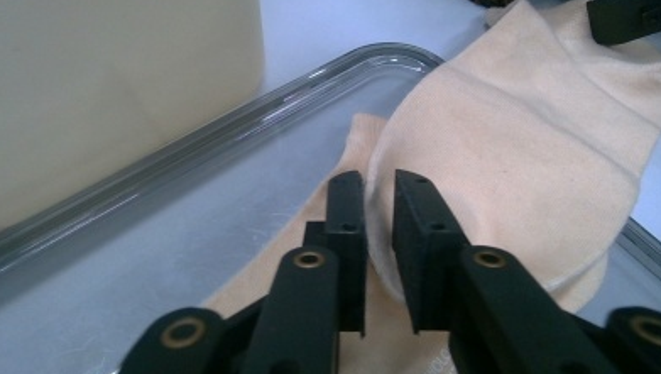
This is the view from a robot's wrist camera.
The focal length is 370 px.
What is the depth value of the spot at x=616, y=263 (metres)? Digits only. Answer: 0.124
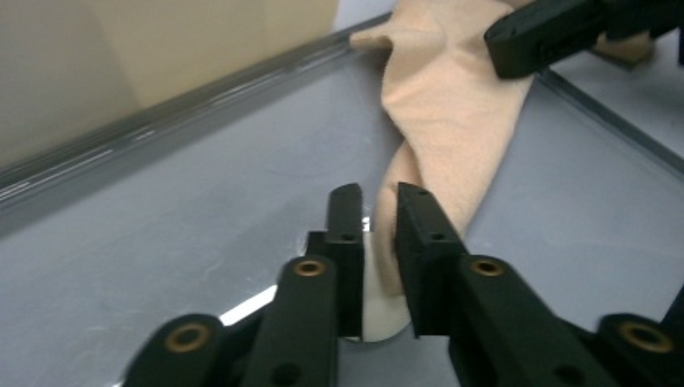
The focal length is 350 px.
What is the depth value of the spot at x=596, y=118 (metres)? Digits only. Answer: 0.168
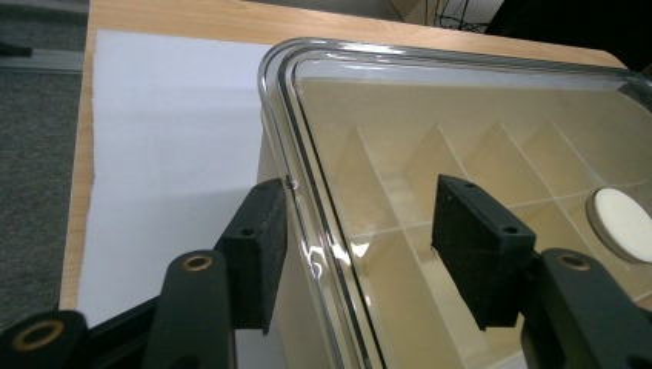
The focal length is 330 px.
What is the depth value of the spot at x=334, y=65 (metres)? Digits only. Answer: 0.149
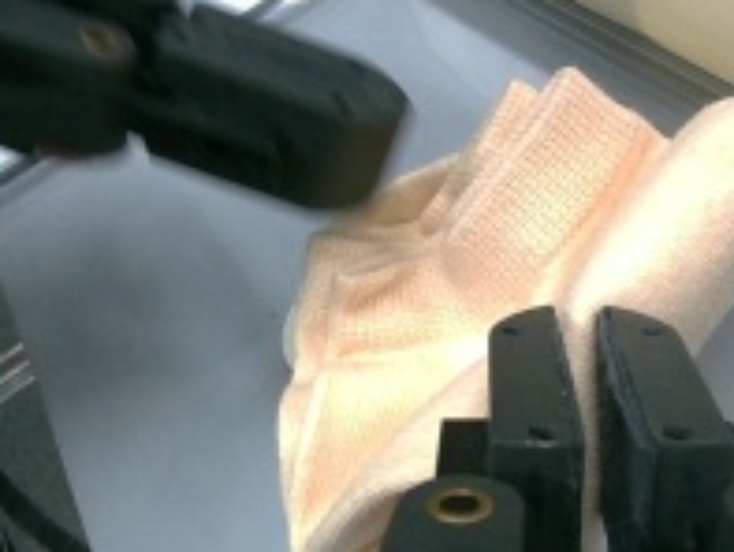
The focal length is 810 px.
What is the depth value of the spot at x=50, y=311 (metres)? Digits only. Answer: 0.239
